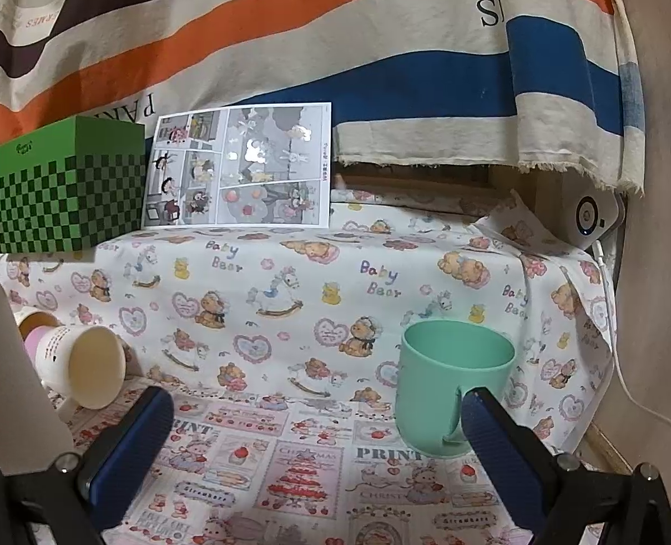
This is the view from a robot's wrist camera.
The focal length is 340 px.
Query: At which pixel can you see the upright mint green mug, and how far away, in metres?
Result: (449, 377), 0.21 m
